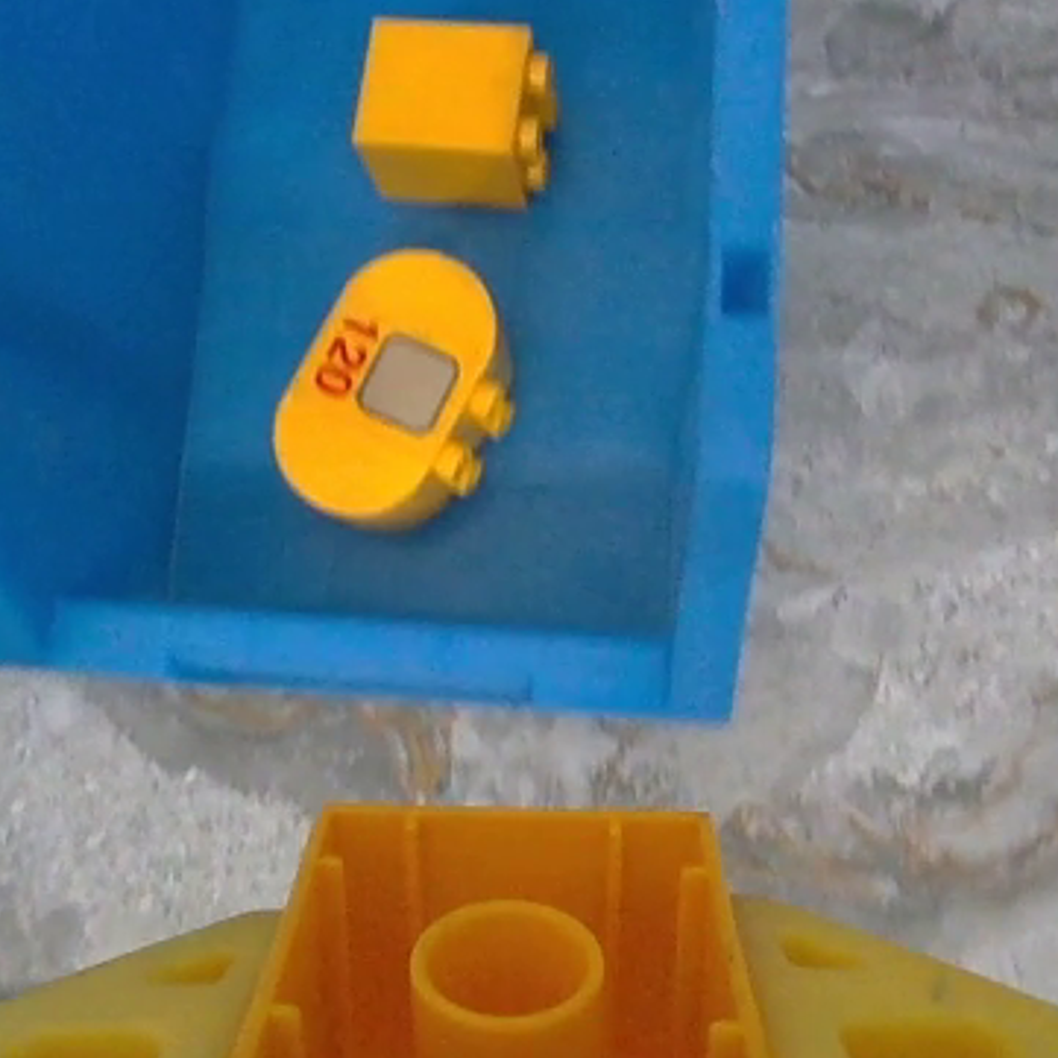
To reach the blue bin @ (106, 221), which way would the yellow-orange lego @ (458, 106) need to slide across the image, right or left?
left
Is the yellow-orange lego @ (458, 106) narrow enough for fingers limited to a 9 cm opening? (Y/N)
Y
